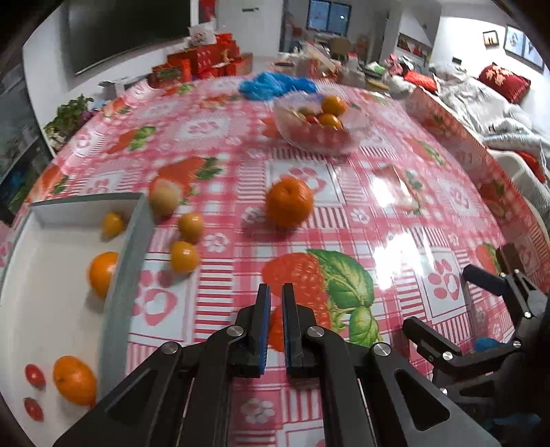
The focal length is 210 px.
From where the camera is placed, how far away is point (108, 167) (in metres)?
0.218

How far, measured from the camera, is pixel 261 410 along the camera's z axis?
98 mm

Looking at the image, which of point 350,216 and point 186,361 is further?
point 350,216

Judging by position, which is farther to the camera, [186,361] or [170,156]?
[170,156]

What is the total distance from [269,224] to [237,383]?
0.125 m

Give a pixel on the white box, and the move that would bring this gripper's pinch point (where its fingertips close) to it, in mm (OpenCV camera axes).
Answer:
[127,275], offset (-106, -6, -9)

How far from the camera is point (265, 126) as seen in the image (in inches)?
11.03

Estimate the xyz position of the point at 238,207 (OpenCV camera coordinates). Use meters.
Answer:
(-0.035, -0.025, 0.188)

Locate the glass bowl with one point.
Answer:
(358, 138)

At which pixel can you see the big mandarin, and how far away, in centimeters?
(289, 202), 15.8 centimeters

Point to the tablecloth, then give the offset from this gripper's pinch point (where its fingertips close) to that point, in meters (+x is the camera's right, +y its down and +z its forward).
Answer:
(344, 206), offset (0.065, -0.062, 0.067)

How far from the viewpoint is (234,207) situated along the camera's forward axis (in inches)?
7.38

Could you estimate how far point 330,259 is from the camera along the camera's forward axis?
0.163 meters

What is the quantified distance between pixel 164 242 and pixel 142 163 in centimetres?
14.1

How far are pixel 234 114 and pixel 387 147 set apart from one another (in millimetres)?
253

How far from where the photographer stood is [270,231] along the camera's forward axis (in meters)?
0.175

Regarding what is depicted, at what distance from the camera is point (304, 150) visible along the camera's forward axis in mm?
239

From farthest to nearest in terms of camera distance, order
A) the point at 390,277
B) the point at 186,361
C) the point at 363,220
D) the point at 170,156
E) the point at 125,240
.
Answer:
the point at 170,156, the point at 363,220, the point at 390,277, the point at 125,240, the point at 186,361

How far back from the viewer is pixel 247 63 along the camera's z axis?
2.188 metres

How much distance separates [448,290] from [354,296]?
106 millimetres

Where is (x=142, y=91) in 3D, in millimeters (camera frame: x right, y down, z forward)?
(-357, -380, 379)
